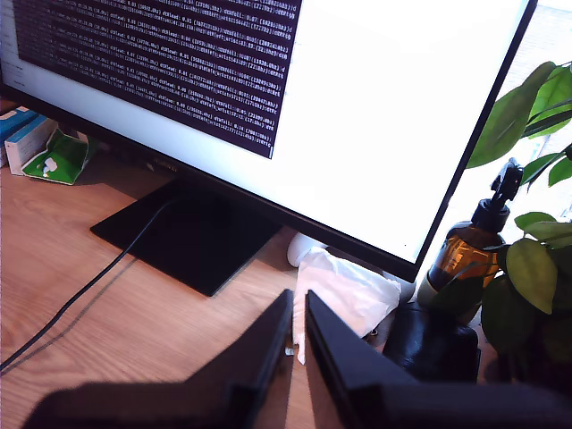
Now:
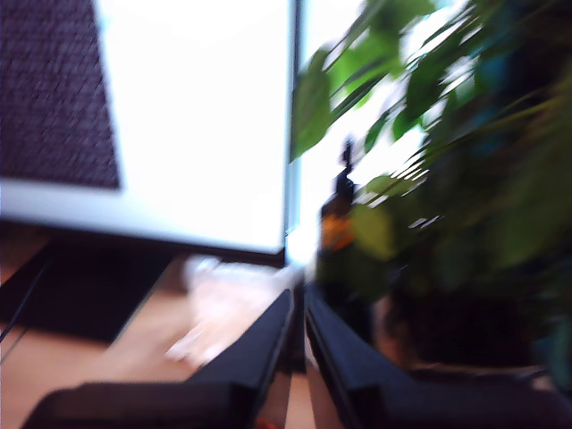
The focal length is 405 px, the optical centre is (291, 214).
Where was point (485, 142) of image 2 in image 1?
out of view
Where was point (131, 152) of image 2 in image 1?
[294, 121]
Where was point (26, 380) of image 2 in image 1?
[129, 305]
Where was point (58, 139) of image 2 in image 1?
[228, 91]
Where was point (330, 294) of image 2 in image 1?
[435, 320]
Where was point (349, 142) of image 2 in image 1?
[508, 168]
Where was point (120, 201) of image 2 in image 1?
[262, 165]
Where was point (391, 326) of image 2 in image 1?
[493, 375]
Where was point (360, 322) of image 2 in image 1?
[465, 360]
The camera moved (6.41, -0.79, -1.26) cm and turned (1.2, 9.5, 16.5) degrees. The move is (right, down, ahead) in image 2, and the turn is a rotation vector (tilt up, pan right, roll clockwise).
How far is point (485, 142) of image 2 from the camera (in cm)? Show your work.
Same point in image 1: out of view, so can't triangulate
Depth by eye: about 28.8 cm
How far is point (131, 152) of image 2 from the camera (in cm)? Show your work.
Same point in image 1: (294, 121)
Lens distortion: small
Corrected for the turn = (294, 121) rotated by (-1.2, -9.5, -16.5) degrees = (201, 141)
Disparity in x = 201 - 131 = 70 px
Pixels from centre = 201 - 291 = -90 px
Depth = (focal length * move right - pixels from centre * move ahead) / disparity = (405 * 6.41 - (-90) * (-1.26)) / 70 = (2596.05 - 113.4) / 70 = 2482.65 / 70 = 35.5 cm
